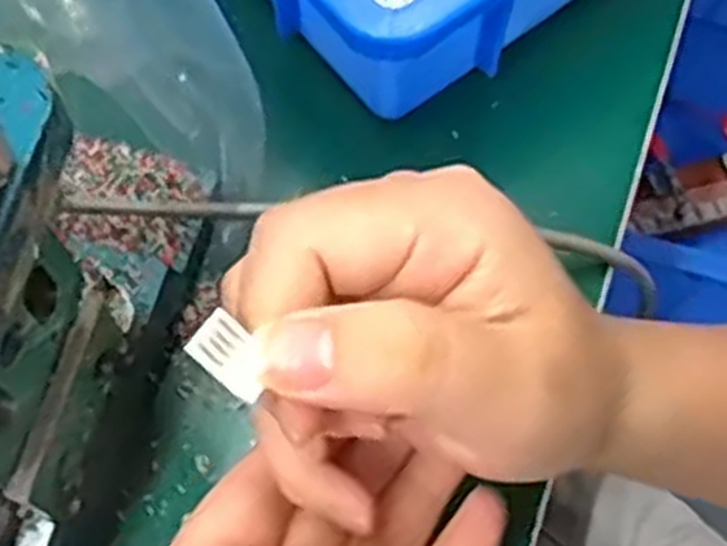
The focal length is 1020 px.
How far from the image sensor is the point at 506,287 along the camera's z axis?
0.23 metres

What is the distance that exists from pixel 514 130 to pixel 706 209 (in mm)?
586

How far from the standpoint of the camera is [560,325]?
0.763 ft

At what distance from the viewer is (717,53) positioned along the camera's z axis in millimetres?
1034

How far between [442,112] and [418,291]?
19.0 cm

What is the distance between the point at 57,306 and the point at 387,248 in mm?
94

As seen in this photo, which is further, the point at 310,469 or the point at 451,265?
the point at 310,469

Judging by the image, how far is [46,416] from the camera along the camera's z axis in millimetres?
273

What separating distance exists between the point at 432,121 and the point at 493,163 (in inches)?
1.14

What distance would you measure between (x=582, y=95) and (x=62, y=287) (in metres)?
0.23

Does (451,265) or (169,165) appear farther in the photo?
(169,165)

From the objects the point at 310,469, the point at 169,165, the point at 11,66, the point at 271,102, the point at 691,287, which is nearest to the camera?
the point at 11,66

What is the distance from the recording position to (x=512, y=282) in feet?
0.74

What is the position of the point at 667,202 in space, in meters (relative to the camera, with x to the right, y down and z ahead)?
(0.274, -0.064, 0.925)

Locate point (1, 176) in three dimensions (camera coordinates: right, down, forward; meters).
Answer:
(-0.069, -0.018, 0.192)

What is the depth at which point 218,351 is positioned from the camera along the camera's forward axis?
20.9 centimetres

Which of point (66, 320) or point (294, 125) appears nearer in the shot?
point (66, 320)

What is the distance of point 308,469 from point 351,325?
7.0 cm

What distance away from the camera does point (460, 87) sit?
0.40 meters

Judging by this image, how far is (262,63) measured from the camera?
40.8cm

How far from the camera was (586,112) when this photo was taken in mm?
404

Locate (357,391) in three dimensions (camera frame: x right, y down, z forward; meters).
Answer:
(-0.001, 0.024, 0.204)

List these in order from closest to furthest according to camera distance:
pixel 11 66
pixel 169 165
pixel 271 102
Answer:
pixel 11 66 < pixel 169 165 < pixel 271 102
